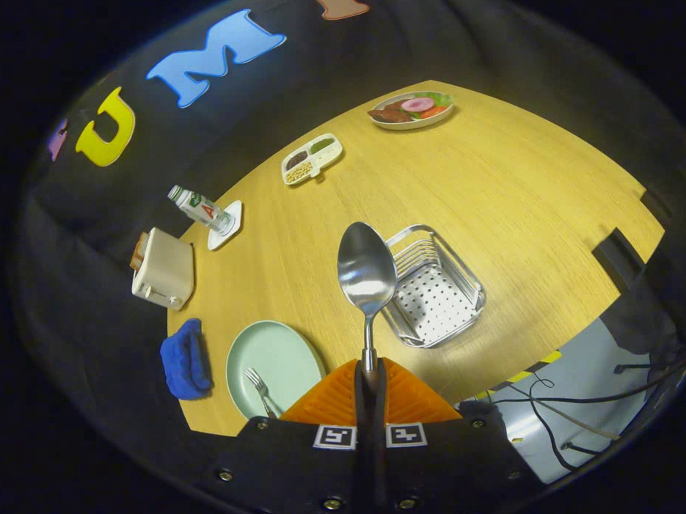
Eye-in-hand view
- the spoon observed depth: 14.9 cm.
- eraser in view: Nope.
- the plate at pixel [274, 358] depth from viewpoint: 31.6 cm.
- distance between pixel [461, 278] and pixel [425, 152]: 28.3 cm.
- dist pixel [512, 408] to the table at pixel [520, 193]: 89.8 cm.
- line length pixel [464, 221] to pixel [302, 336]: 28.1 cm.
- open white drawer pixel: Can't see any open white drawer.
